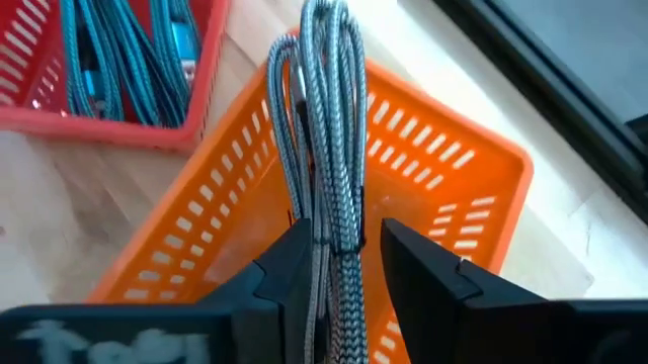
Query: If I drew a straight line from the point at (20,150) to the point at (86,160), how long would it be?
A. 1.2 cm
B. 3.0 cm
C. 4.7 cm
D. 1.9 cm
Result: B
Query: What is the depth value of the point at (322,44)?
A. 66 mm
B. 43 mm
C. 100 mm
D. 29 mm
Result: C
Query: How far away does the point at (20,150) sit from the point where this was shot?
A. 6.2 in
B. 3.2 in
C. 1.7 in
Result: A
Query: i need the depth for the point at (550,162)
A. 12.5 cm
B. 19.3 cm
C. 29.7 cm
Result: B
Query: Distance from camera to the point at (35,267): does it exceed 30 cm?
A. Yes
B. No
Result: B
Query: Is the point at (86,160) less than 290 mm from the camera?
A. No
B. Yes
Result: B
